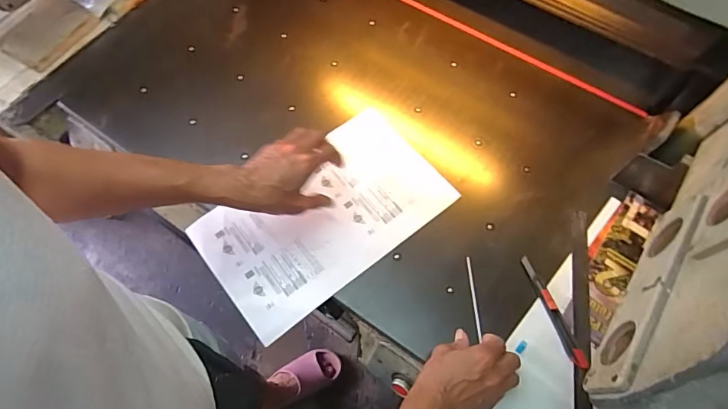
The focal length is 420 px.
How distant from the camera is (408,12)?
847 mm

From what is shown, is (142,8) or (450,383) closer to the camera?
(450,383)

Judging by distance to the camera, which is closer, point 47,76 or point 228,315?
point 47,76

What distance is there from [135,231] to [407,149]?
47.62 inches

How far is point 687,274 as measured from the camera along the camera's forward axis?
396 mm

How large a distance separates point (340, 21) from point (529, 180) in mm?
449

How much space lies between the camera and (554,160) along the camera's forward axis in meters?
0.692

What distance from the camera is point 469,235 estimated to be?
62.2 centimetres

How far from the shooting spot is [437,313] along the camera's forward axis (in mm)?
649

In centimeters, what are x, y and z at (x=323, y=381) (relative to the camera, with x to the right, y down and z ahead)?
(-13.2, 56.8, 132.7)

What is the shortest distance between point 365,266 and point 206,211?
256 millimetres

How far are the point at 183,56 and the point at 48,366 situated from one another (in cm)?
69.8

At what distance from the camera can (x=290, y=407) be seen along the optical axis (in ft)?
4.365

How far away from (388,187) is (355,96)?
0.200m

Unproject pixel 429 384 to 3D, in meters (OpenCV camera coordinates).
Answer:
(0.071, 0.196, 0.452)

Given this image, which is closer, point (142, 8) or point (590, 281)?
point (590, 281)

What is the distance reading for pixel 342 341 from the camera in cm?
136.9

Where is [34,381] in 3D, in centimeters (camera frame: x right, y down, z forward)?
(-15.5, 8.3, 19.1)

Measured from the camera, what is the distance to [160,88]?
0.754 meters

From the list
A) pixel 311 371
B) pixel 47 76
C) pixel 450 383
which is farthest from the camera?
pixel 311 371

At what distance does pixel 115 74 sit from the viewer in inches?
30.43

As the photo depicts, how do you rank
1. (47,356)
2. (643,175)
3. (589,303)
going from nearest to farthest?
(47,356), (589,303), (643,175)

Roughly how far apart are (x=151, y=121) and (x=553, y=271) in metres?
0.682
